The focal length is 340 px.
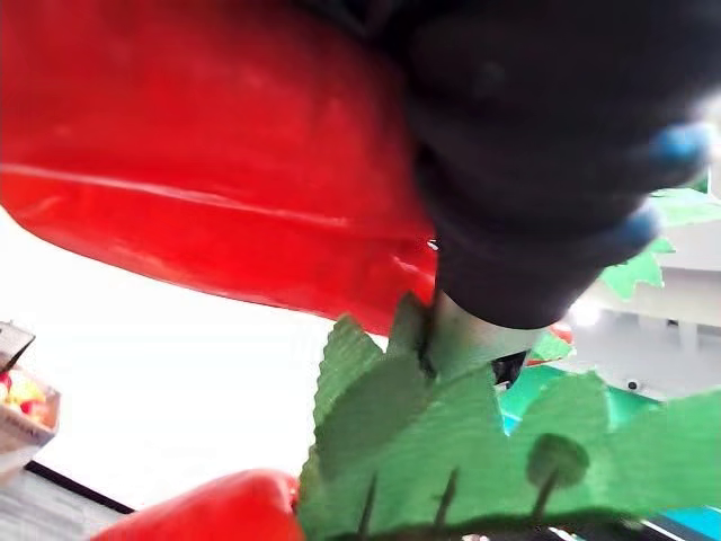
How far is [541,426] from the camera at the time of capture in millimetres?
90

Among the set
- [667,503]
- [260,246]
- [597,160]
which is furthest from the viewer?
[260,246]

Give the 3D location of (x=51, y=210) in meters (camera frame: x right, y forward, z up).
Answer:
(-0.085, 0.091, 0.019)

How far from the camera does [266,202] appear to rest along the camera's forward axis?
9.3 centimetres

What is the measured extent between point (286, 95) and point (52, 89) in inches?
1.92

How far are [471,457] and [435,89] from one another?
74 millimetres

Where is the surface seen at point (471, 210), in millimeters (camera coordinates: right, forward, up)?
(23, 75, 16)

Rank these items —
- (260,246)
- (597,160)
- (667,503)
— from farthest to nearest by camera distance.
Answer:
1. (260,246)
2. (667,503)
3. (597,160)

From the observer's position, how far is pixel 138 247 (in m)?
0.10

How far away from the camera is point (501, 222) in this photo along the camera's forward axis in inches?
2.89

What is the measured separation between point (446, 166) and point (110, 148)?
79 millimetres

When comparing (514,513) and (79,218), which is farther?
(79,218)

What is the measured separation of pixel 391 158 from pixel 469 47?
34 millimetres

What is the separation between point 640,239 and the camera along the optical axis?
65mm

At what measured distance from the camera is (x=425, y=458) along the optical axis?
0.07 meters

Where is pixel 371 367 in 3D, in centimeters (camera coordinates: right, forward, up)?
(0.0, 7.7, -2.0)

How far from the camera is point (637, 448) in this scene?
83mm

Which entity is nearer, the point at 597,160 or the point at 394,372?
the point at 597,160

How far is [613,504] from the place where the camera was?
8.0 centimetres

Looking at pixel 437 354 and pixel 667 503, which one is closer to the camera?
pixel 667 503

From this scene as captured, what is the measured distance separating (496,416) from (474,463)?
0.01 metres

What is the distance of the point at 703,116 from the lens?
0.175 feet
